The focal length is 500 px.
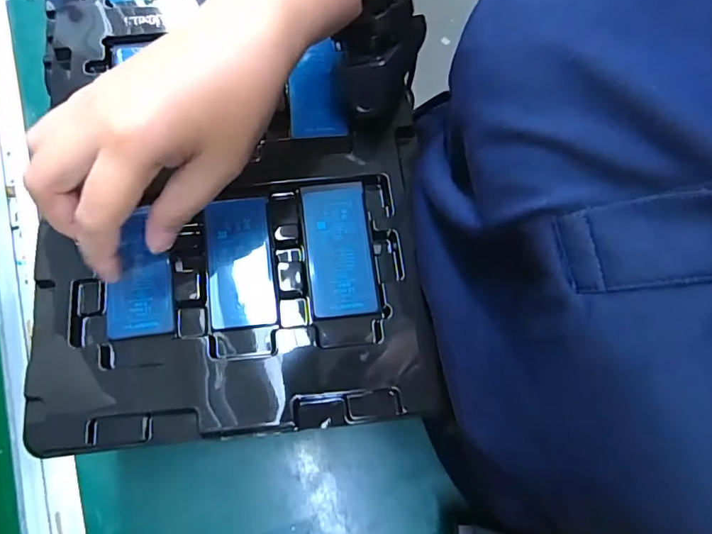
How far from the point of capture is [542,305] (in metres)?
0.181

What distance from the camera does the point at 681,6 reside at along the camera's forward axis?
0.482 feet

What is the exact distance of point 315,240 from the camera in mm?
281

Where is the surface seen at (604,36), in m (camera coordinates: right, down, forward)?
(0.074, -0.070, 0.156)

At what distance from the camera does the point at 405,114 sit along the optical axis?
29.9cm

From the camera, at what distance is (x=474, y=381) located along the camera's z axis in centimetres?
22.1

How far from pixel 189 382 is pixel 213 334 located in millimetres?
27

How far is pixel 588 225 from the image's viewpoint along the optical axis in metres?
0.170

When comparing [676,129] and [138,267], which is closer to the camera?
[676,129]

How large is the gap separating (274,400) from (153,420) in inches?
2.52

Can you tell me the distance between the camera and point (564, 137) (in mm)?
169

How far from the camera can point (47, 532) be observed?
0.361 m

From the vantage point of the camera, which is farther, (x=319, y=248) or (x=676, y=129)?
(x=319, y=248)

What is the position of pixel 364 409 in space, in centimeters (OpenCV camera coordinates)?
(0.3, 7.2, 26.3)

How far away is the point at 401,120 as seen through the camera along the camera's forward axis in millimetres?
299

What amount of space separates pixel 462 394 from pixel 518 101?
12.4cm

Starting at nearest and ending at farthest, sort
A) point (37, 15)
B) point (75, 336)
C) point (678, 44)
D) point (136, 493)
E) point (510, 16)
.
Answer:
point (678, 44) < point (510, 16) < point (75, 336) < point (136, 493) < point (37, 15)

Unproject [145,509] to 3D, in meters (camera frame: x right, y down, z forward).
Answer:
(-0.155, 0.177, 0.365)

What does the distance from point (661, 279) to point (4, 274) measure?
0.462 meters

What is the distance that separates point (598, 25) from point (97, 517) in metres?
0.419

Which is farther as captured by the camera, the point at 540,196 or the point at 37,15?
the point at 37,15

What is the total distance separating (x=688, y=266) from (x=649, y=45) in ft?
0.211

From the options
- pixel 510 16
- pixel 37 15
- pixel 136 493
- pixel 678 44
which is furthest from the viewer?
pixel 37 15
